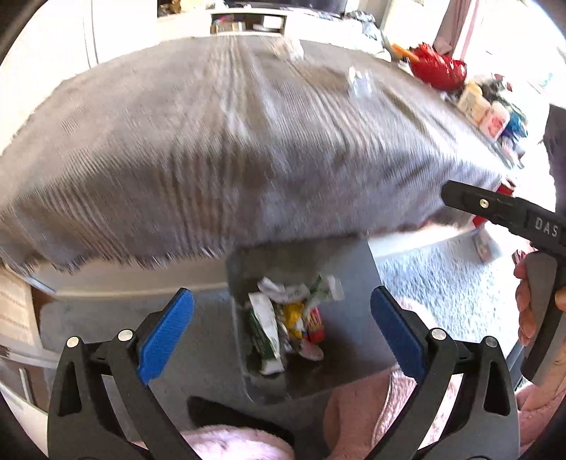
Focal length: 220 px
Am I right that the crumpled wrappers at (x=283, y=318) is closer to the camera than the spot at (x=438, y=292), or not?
Yes.
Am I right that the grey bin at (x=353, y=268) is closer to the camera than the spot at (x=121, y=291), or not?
Yes.
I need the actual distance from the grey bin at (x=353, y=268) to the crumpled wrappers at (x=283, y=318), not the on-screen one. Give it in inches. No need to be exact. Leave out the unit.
4
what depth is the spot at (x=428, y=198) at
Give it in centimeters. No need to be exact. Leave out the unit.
26
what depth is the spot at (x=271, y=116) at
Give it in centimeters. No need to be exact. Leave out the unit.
16
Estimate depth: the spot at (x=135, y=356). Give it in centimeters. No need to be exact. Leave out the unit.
6
